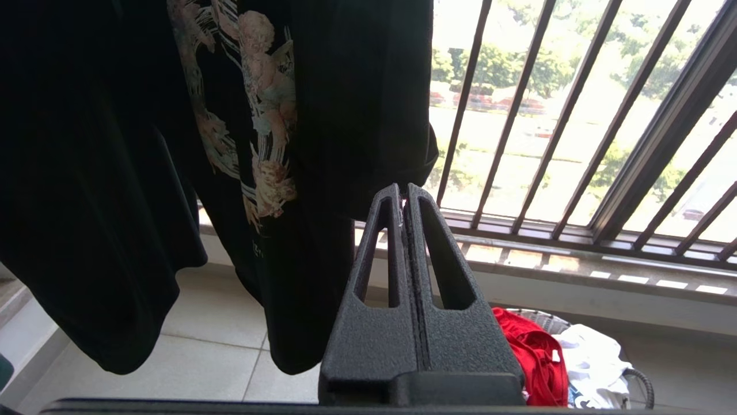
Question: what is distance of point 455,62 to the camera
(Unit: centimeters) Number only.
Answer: 88.7

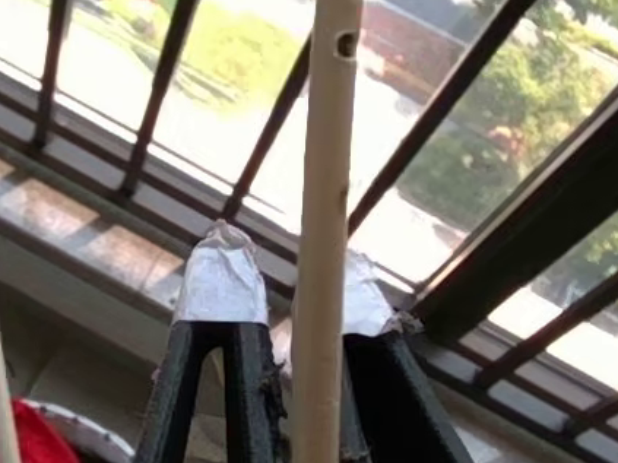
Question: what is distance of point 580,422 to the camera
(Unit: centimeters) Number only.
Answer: 117.1

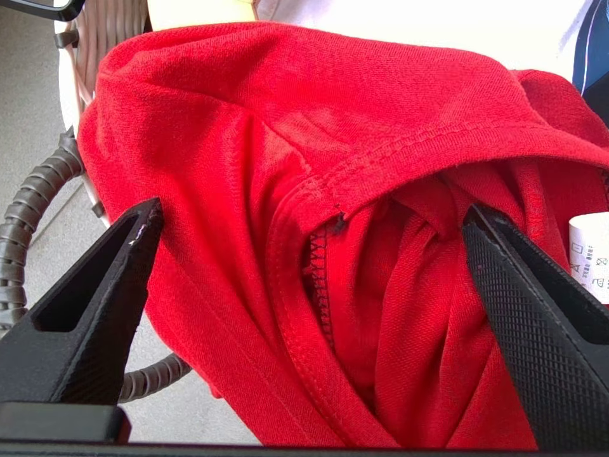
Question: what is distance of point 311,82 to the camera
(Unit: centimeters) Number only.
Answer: 13.0

